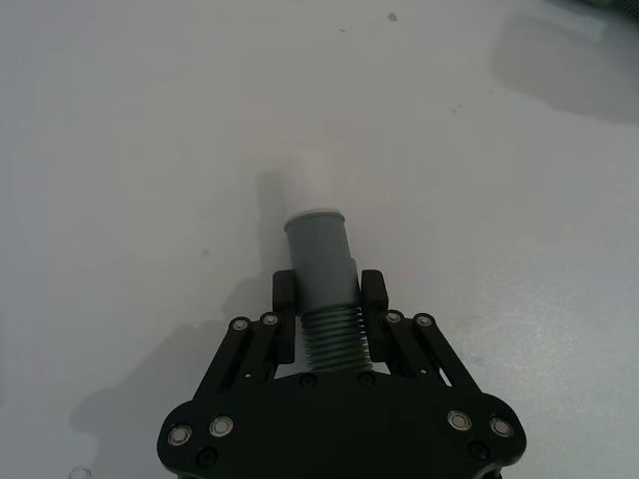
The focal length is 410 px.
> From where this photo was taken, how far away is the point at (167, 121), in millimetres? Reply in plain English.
The point at (167, 121) appears at a camera distance of 209 mm.
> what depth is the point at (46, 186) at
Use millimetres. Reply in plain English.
The camera is separated from the point at (46, 186) by 196 mm.
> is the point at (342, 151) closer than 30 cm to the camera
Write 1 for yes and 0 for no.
1
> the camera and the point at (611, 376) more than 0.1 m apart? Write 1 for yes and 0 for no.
1
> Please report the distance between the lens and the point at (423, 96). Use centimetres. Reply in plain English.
The distance between the lens and the point at (423, 96) is 22.5 cm.
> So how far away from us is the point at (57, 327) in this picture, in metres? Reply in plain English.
The point at (57, 327) lies at roughly 0.180 m from the camera.
